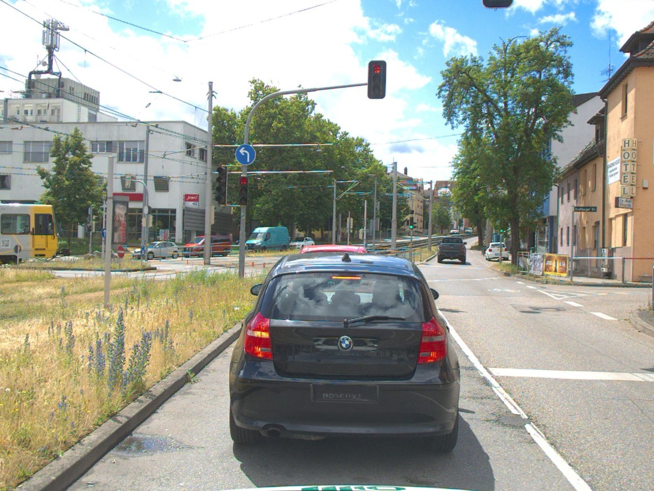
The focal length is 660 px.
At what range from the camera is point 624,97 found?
94.9 ft

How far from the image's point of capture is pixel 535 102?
36.4m

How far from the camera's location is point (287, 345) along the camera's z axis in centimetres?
442

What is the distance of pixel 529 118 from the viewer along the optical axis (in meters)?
35.7

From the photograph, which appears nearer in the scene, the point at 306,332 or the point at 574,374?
the point at 306,332

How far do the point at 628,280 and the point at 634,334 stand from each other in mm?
14891

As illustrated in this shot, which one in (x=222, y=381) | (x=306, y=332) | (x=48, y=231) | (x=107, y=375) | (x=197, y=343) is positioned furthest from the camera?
(x=48, y=231)

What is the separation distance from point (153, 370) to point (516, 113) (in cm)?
3374

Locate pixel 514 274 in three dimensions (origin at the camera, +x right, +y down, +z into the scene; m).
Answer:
(9.24, 1.37, 32.72)

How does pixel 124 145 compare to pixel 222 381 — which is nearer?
pixel 222 381

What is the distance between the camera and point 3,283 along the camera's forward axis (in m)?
21.1

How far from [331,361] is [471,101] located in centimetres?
3734

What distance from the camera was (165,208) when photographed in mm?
68475

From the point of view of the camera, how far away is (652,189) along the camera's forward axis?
87.6 feet

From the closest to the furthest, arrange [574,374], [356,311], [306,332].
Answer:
[306,332], [356,311], [574,374]

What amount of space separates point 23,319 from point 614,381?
898cm

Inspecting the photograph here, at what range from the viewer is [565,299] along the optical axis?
1917cm

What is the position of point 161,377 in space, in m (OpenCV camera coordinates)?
(-1.67, 1.27, 6.66)

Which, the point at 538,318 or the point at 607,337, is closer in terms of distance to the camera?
the point at 607,337

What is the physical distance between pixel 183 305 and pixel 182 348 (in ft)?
12.5

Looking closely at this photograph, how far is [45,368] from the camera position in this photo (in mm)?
6595

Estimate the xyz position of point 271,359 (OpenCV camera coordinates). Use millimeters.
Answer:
(-381, 736, 4497)

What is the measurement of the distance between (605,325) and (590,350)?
3.30 metres
